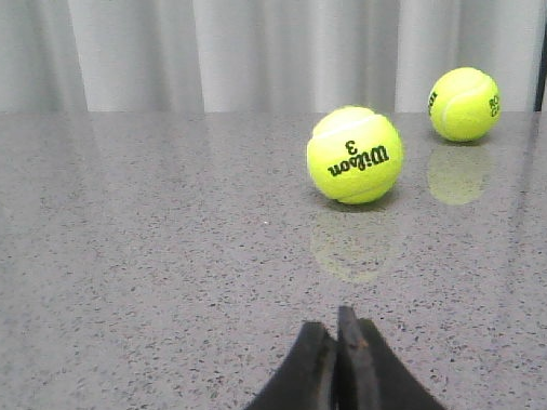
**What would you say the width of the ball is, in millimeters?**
70

